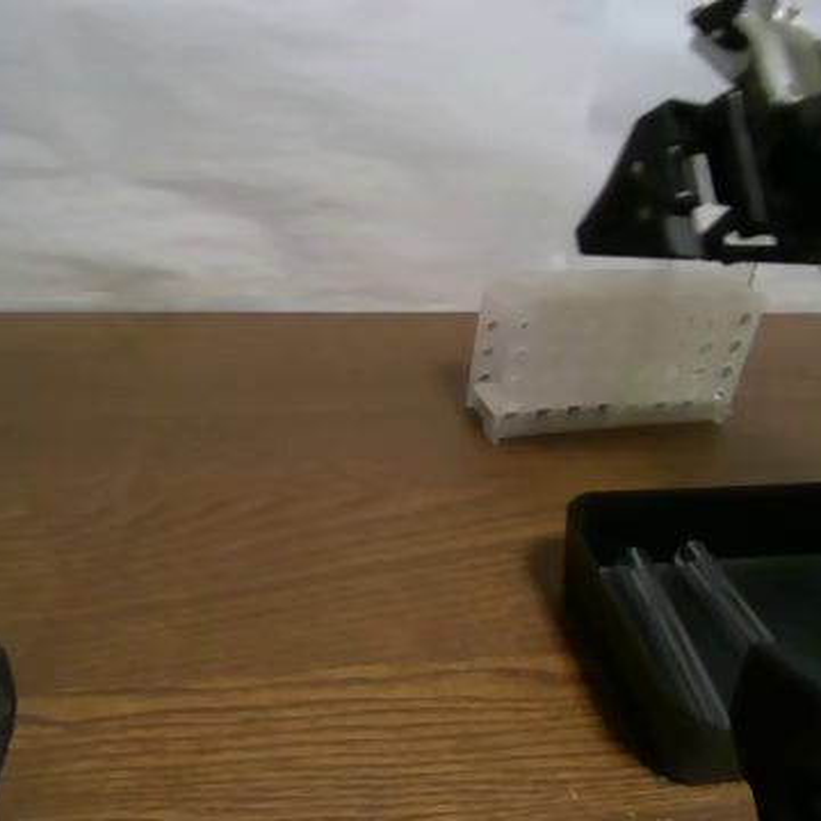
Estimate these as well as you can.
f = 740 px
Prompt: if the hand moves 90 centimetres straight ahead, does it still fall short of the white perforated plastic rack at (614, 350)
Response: No

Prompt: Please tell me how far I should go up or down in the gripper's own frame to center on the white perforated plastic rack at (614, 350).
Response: 9.7 centimetres down

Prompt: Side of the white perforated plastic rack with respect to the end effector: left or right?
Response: Right

